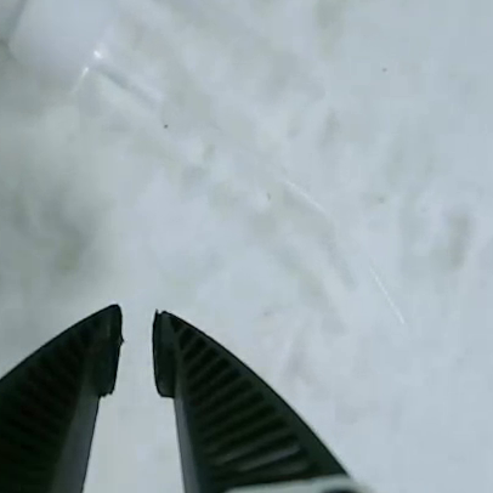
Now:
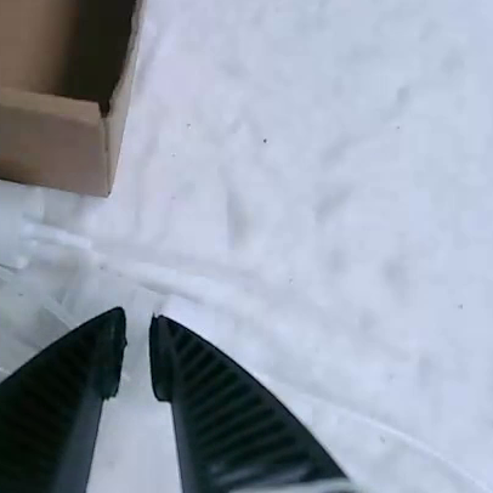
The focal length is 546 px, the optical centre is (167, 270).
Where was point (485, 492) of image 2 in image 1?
[368, 281]
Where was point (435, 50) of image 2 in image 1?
out of view
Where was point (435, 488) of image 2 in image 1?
[324, 269]
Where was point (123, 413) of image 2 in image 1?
[17, 128]
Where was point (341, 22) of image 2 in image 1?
out of view
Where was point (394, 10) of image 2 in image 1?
out of view
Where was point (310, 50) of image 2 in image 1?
out of view
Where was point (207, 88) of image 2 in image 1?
out of view
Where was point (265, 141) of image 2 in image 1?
out of view
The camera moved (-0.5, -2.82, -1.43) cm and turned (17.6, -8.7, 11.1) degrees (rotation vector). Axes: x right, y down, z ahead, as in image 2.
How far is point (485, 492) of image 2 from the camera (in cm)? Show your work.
Match in image 1: (368, 281)
Lens distortion: small
Corrected for the turn = (368, 281) rotated by (-17.6, 8.7, -11.1) degrees = (496, 408)
Shift in y = 408 - 492 = -84 px
Pixels from centre = 408 - 270 = 138 px
Depth = (focal length × move down - pixels from centre × move ahead) / shift = (546 × (-2.82) - 138 × (-1.43)) / (-84) = (-1539.72 - (-197.34)) / (-84) = -1342.38 / (-84) = 16.0 cm
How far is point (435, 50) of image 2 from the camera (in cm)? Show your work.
Match in image 1: out of view, so can't triangulate
Estimated depth ≈ 19.4 cm
